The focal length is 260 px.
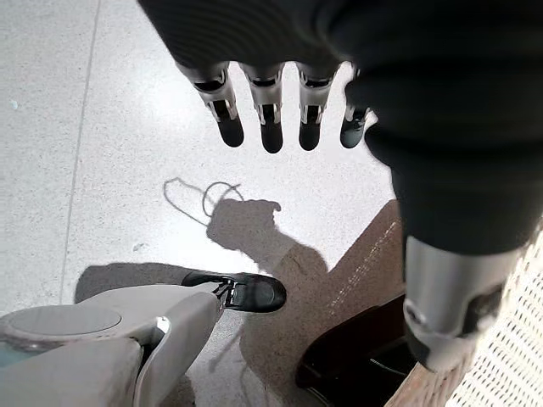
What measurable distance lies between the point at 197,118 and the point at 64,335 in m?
0.445

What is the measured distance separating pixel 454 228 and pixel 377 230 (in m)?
0.531

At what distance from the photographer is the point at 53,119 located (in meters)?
0.470

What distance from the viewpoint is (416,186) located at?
6.0 centimetres

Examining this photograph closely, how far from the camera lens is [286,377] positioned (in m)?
0.517

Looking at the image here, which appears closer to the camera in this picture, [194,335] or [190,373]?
[194,335]

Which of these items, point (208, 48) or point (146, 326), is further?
point (146, 326)

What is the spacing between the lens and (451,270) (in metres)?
0.066

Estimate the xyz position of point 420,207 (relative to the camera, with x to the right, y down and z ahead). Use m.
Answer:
(0.033, -0.003, 0.062)

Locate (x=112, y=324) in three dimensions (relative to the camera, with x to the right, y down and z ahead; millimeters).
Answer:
(-115, 73, 185)

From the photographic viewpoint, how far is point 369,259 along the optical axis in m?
0.555

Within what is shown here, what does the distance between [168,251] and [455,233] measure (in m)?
0.500

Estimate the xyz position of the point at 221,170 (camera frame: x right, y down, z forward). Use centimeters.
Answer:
(-10.9, -9.4, 52.1)

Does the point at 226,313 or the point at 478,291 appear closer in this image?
the point at 478,291

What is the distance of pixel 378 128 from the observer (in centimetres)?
6.2

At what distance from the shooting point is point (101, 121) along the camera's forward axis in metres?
0.485

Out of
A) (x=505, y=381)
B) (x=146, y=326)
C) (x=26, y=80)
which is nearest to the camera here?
(x=146, y=326)

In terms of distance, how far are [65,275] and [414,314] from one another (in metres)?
0.558

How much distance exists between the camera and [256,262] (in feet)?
1.709

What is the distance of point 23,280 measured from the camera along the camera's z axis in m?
0.446

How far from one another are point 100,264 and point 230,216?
24.0cm

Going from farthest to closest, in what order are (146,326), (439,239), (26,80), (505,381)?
(26,80) > (505,381) > (146,326) > (439,239)

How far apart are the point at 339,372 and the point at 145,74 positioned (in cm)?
64.9
